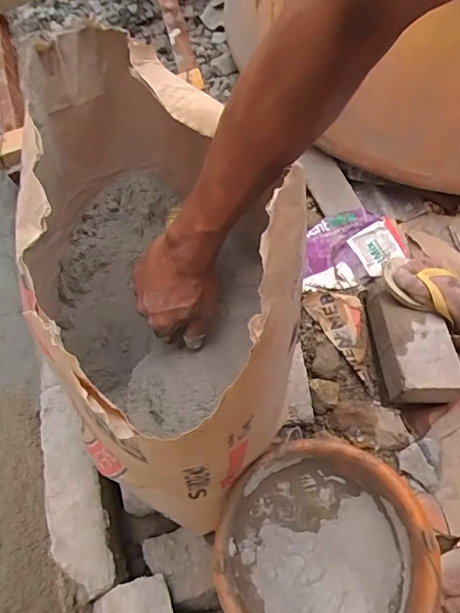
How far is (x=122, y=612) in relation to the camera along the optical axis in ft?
1.928

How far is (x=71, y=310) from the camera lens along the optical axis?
570 millimetres

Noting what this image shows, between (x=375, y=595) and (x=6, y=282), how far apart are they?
0.937 m

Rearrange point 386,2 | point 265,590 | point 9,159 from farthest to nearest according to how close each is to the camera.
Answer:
point 9,159
point 265,590
point 386,2

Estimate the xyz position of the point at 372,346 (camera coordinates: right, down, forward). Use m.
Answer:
(0.251, 0.070, 0.845)

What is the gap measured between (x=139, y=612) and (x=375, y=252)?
0.691 metres

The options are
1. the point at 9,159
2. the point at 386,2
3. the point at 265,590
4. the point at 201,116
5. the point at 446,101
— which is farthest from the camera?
the point at 9,159

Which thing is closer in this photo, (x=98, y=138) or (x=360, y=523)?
(x=98, y=138)

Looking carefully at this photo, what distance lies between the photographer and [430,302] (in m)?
0.802

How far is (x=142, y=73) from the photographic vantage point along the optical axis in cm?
37.9

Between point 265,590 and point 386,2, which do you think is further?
point 265,590

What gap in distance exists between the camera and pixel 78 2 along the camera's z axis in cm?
141.8

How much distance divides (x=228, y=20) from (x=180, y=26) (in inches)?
10.78

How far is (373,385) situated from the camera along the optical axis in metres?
0.817

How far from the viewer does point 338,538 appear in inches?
23.54

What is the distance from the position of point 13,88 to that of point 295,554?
1040 mm

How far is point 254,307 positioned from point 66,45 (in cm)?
30.8

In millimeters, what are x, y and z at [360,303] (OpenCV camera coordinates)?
(235, -5, 858)

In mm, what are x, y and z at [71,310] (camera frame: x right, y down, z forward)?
(-193, 4, 569)

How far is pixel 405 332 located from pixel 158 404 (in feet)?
1.588

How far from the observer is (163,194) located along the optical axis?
1.833 ft

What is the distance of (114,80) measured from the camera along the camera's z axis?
1.504 feet

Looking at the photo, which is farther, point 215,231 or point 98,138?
point 98,138
